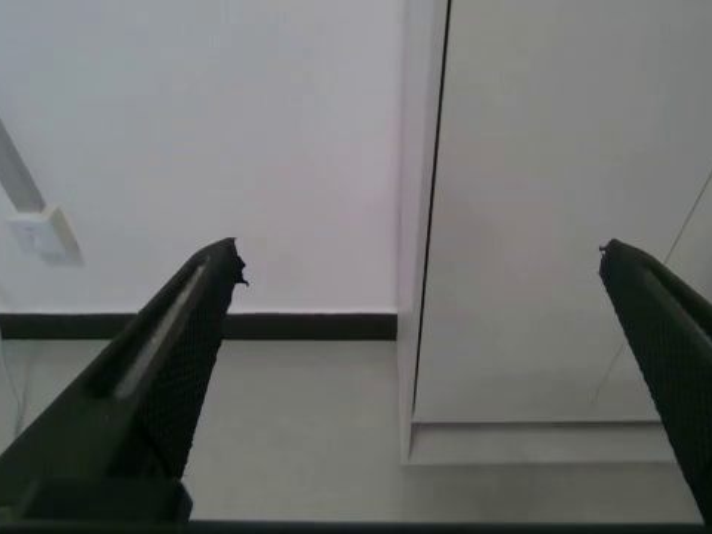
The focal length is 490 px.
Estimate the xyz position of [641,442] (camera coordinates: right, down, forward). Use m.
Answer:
(0.393, 0.242, 0.633)

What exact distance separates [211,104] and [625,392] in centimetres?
55.2

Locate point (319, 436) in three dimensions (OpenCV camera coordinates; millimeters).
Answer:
(-48, 231, 658)

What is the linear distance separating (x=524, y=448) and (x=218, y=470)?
401mm

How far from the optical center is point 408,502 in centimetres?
59.8

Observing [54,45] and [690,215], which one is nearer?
[690,215]

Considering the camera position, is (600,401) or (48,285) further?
(48,285)

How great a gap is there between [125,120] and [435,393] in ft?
1.49

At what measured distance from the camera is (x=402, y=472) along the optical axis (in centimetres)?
62.3

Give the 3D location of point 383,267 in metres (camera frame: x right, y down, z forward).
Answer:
(0.040, 0.001, 0.680)

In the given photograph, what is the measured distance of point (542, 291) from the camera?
40.1cm

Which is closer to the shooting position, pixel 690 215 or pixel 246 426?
pixel 690 215

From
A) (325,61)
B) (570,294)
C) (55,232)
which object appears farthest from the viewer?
(55,232)

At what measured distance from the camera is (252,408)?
68.7 cm

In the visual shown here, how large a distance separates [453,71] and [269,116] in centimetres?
30.7

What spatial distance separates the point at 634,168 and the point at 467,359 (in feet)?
0.74

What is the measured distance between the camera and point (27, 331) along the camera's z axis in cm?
76.0

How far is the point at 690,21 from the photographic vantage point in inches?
10.42

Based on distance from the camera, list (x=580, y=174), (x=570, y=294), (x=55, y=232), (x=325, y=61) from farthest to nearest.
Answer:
(x=55, y=232) → (x=325, y=61) → (x=570, y=294) → (x=580, y=174)

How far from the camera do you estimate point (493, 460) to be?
0.62 metres

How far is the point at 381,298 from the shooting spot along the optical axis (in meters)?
0.72

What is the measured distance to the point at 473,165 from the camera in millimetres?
323

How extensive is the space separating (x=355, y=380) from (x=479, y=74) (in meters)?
0.52
